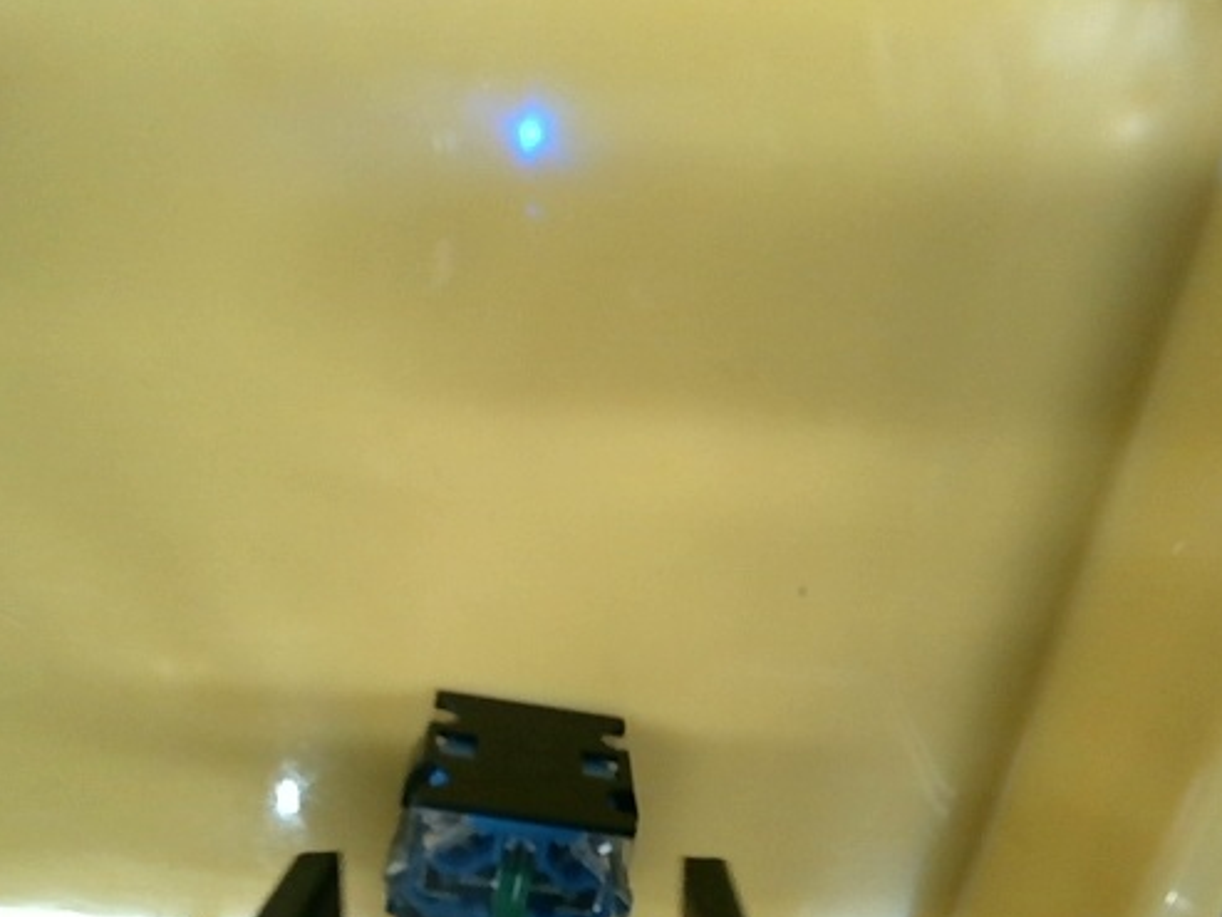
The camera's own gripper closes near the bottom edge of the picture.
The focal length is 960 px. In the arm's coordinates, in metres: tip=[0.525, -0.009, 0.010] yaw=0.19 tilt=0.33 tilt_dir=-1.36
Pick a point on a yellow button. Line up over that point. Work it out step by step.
Yellow button: at (509, 915)
Where the gripper would land: (518, 908)
Offset right in the image ≈ -0.001 m
Offset up in the image ≈ 0.012 m
Image right, in the arm's axes = (cos(yaw), sin(yaw)) = (cos(0.19), sin(0.19)) = (0.982, 0.189)
Image up, in the arm's axes = (-sin(yaw), cos(yaw)) = (-0.189, 0.982)
Move = offset right × image right + offset up × image up = -0.001 × (0.982, 0.189) + 0.012 × (-0.189, 0.982) = (-0.003, 0.012) m
Target = tip + move = (0.525, -0.009) + (-0.003, 0.012) = (0.522, 0.003) m
Length of the move = √((-0.003)² + 0.012²) = 0.012 m
Already lined up (within 0.02 m)? 0.012 < 0.02, so yes
